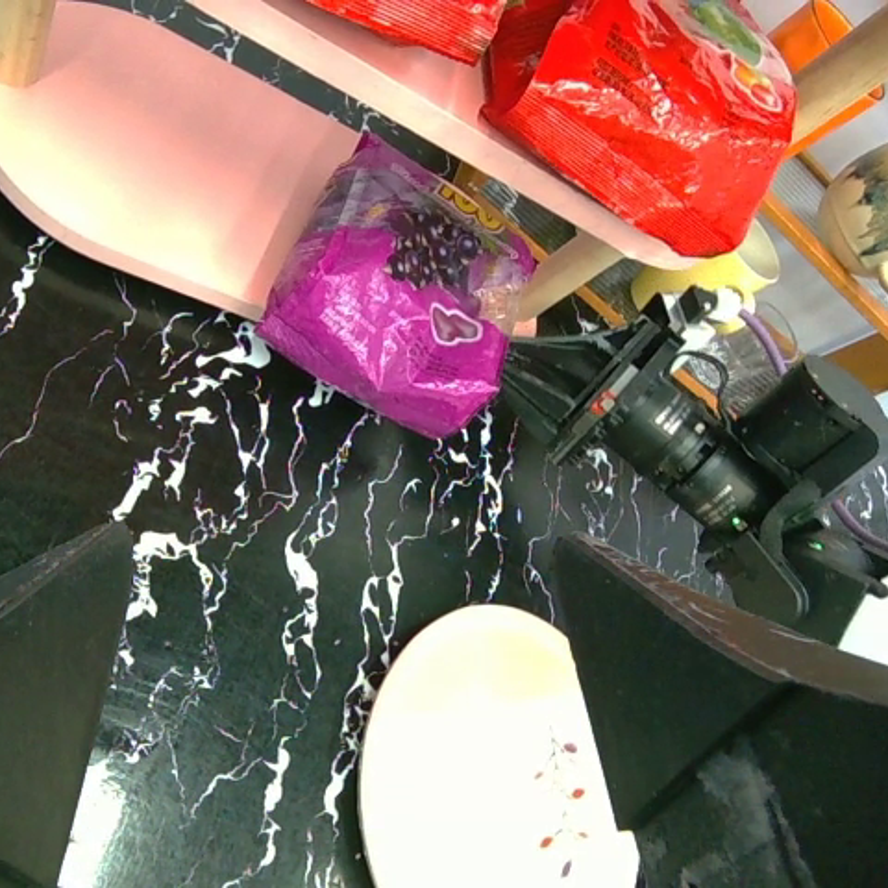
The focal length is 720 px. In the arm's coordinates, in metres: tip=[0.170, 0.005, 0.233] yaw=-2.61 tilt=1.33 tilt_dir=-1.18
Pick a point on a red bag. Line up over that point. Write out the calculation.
Red bag: at (657, 102)
Spot straight below the gripper: (94, 667)
Error right in the picture ≈ 0.122 m
Error up in the picture ≈ 0.189 m
Picture right, in the arm's axes = (cos(yaw), sin(yaw)) = (cos(-2.61), sin(-2.61)) = (-0.862, -0.507)
Picture up, in the arm's axes = (-sin(yaw), cos(yaw)) = (0.507, -0.862)
Move = error right · picture right + error up · picture up = 0.122 · (-0.862, -0.507) + 0.189 · (0.507, -0.862) = (-0.009, -0.225) m
New position = tip + move = (0.170, 0.005) + (-0.009, -0.225) = (0.161, -0.220) m
Length of the move = √((-0.009)² + (-0.225)²) = 0.225 m
Lined up before moving (within 0.02 m)? 0.225 ≥ 0.02, so no
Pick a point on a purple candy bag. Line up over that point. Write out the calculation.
Purple candy bag: at (398, 285)
Spot straight below the gripper: (94, 667)
Error right in the picture ≈ 0.106 m
Error up in the picture ≈ 0.194 m
Picture right, in the arm's axes = (cos(yaw), sin(yaw)) = (cos(-2.61), sin(-2.61)) = (-0.862, -0.507)
Picture up, in the arm's axes = (-sin(yaw), cos(yaw)) = (0.507, -0.862)
Move = error right · picture right + error up · picture up = 0.106 · (-0.862, -0.507) + 0.194 · (0.507, -0.862) = (0.007, -0.221) m
New position = tip + move = (0.170, 0.005) + (0.007, -0.221) = (0.177, -0.216) m
Length of the move = √(0.007² + (-0.221)²) = 0.221 m
Lined up before moving (within 0.02 m)? 0.221 ≥ 0.02, so no
